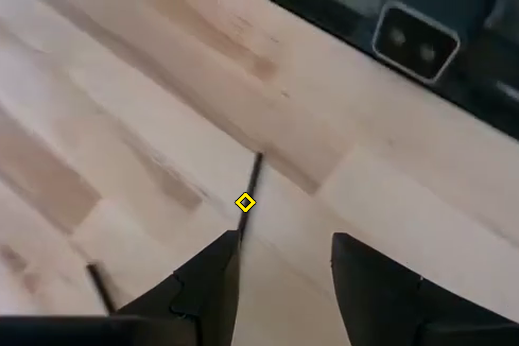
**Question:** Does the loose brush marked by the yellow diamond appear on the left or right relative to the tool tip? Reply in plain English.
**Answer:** The loose brush marked by the yellow diamond is positioned to the gripper's left.

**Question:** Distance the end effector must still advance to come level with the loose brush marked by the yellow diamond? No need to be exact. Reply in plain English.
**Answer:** Along the tool axis, the loose brush marked by the yellow diamond sits beyond the tool tip by 12 cm.

